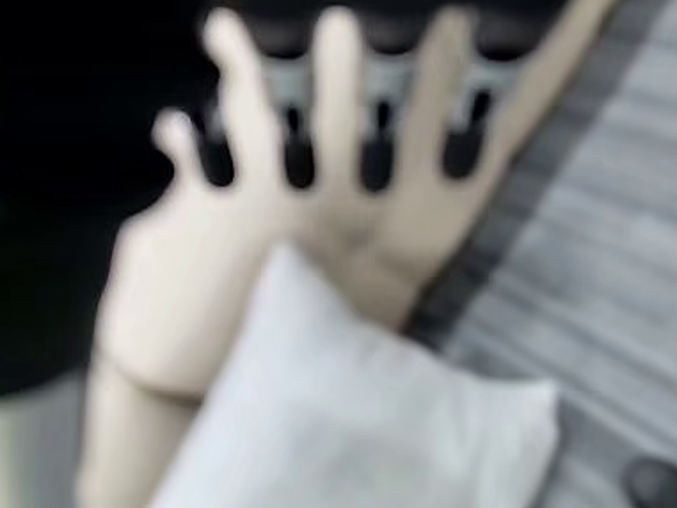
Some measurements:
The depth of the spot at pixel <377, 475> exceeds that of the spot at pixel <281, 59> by 36.7 cm.
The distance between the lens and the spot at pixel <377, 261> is 60.6 cm.
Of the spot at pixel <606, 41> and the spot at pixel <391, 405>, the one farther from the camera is the spot at pixel <606, 41>.
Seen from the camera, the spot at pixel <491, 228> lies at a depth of 77.9 cm.
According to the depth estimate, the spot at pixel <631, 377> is 61.9 cm from the camera.
